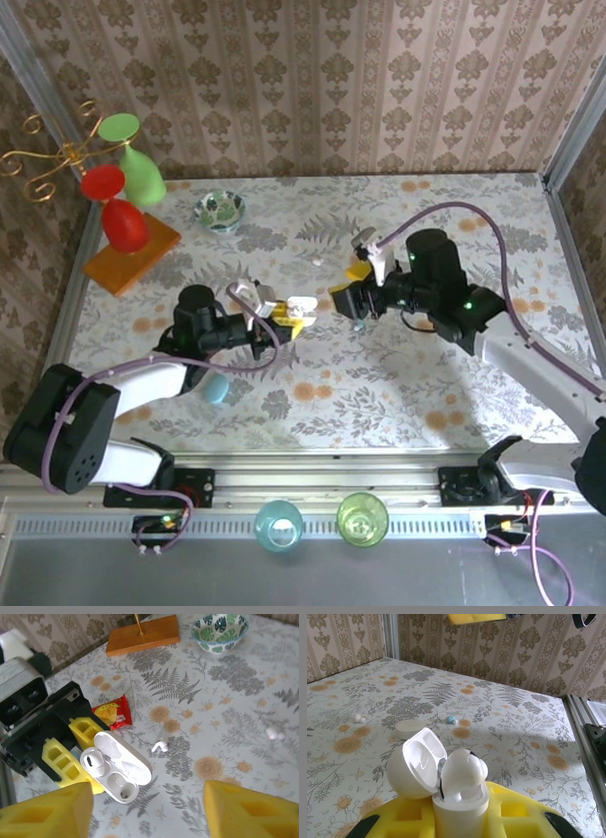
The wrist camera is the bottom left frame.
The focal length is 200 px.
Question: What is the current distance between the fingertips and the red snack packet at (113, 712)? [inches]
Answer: 13.7 inches

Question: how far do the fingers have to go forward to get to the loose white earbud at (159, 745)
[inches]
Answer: 9.4 inches

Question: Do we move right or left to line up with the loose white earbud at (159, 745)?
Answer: right

